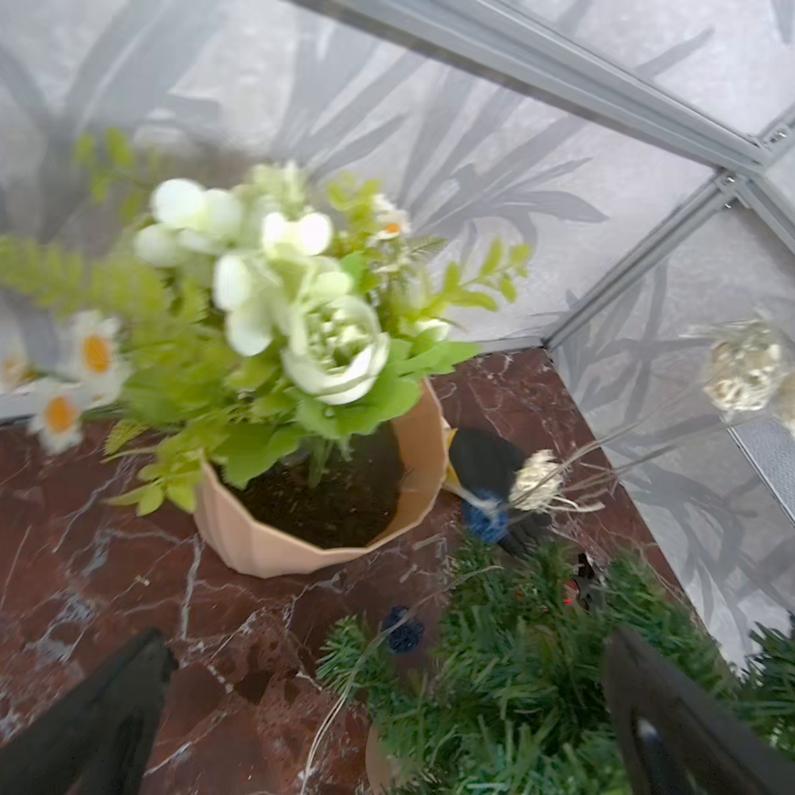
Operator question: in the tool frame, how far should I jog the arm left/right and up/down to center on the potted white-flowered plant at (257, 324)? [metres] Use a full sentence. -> The sideways and vertical offset from the gripper's axis to the potted white-flowered plant at (257, 324) is 0.055 metres to the left and 0.027 metres up.
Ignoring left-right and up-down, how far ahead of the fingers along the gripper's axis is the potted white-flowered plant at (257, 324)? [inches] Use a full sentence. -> The approach depth from the fingertips to the potted white-flowered plant at (257, 324) is about 4.8 inches.
